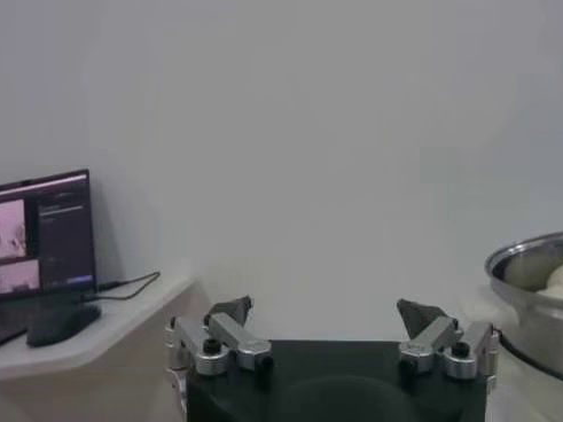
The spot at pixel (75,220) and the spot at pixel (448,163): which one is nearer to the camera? The spot at pixel (448,163)
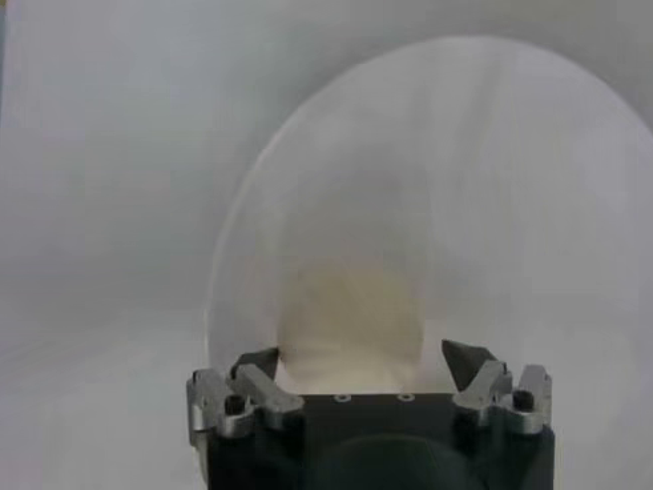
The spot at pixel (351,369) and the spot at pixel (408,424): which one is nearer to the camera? The spot at pixel (408,424)
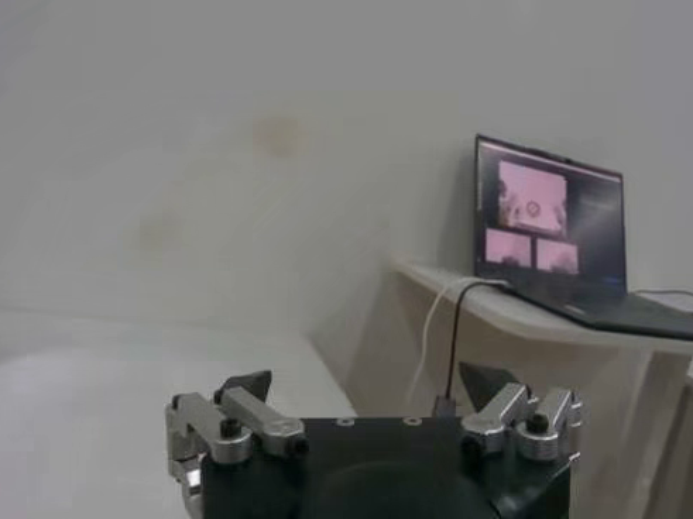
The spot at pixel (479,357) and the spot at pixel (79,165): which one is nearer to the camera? The spot at pixel (79,165)
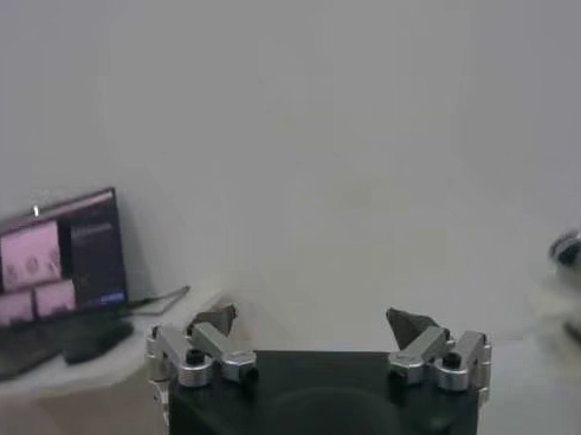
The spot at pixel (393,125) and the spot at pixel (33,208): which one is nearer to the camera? The spot at pixel (393,125)
